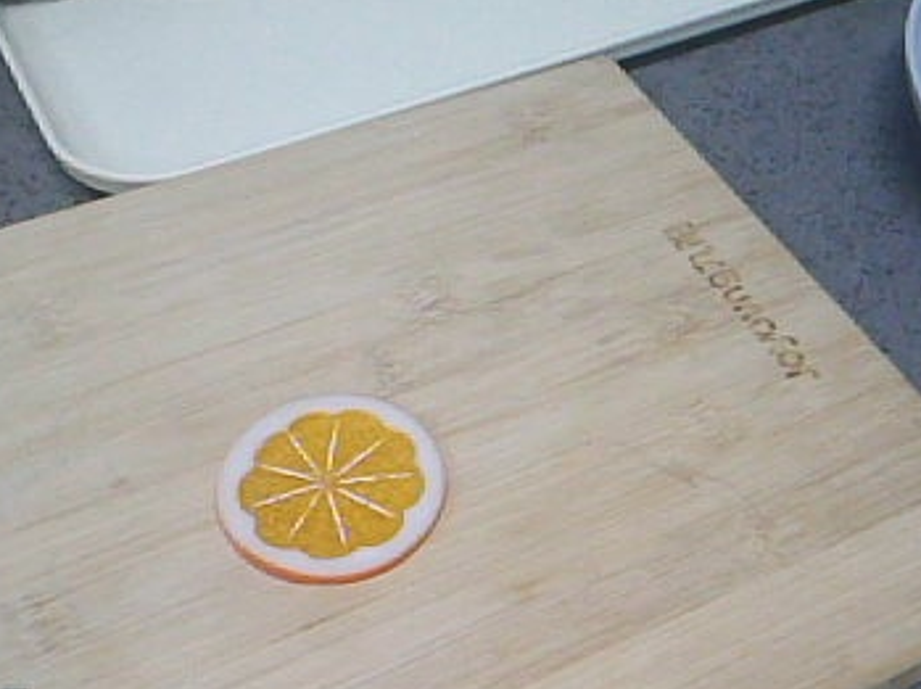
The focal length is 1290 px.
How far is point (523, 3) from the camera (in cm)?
48.1
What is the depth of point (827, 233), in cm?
41.0
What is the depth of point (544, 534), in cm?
32.7
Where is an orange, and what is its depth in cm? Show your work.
Location: (328, 494)
Edge pixels: (220, 489), (444, 489)
Apparent span = 444 - 220 = 224 px
Physical span: about 5.6 cm
Depth = focal length * physical span / apparent span = 1290 * 5.6 / 224 = 32.2 cm
